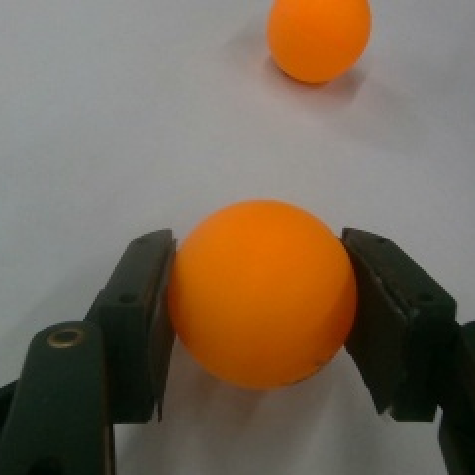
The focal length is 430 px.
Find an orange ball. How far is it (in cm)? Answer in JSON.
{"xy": [319, 28], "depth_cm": 15.3}
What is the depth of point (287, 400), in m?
0.11
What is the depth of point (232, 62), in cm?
18.2
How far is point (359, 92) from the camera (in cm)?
18.2
